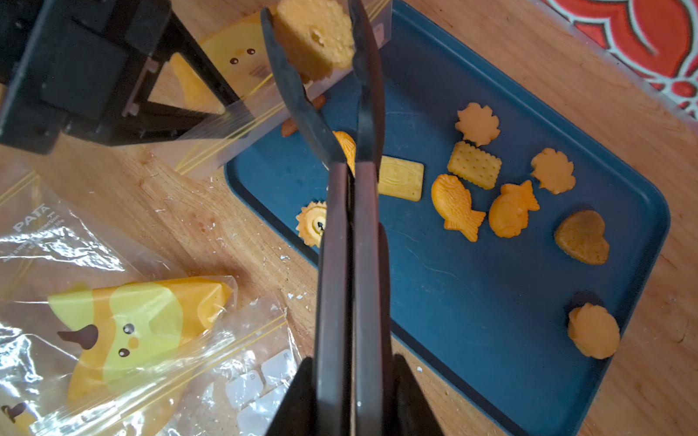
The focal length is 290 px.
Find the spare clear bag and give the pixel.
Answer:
(102,311)

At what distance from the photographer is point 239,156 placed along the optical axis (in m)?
0.29

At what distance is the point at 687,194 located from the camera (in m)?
0.31

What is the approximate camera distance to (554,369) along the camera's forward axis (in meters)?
0.27

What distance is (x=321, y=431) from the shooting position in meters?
0.07

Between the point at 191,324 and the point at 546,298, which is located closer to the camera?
the point at 191,324

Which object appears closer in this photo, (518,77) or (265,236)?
(265,236)

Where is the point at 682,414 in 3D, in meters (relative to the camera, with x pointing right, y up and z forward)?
(0.304, -0.167, 0.269)

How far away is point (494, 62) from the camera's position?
1.069 ft

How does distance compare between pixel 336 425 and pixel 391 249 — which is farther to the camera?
pixel 391 249

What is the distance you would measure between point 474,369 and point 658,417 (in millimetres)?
175

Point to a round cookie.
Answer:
(323, 42)

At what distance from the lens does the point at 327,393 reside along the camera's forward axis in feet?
0.24

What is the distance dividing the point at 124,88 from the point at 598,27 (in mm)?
487

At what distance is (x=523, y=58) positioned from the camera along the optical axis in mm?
329

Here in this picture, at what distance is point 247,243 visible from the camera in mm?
278

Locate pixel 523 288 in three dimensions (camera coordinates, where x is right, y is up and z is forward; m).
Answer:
(0.165, -0.061, 0.277)

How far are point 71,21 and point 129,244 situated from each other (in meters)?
0.18

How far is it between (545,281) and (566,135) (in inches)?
5.82
